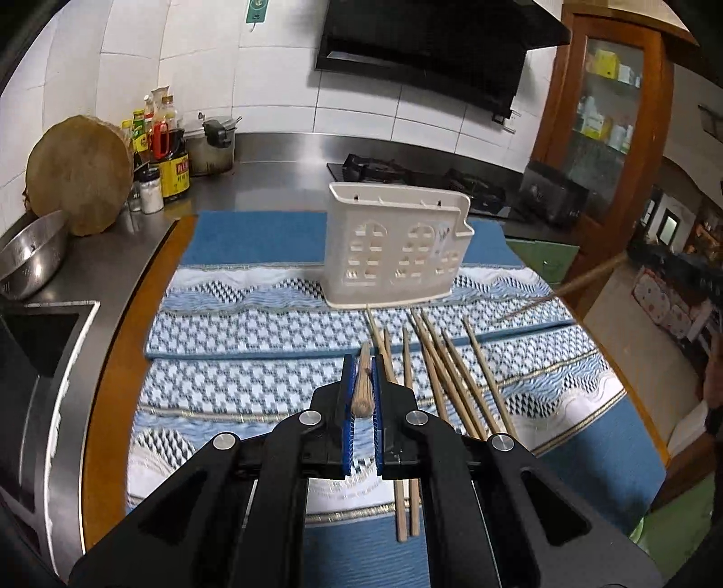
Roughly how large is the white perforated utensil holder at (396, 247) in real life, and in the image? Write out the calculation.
Actual size ≈ 16.2 cm
Edge pixels: (393, 307), (402, 185)
Apparent size = √((402 - 393)² + (307 - 185)²) = 122 px
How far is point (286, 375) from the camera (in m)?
0.266
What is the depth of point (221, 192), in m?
0.654
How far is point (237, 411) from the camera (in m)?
0.224
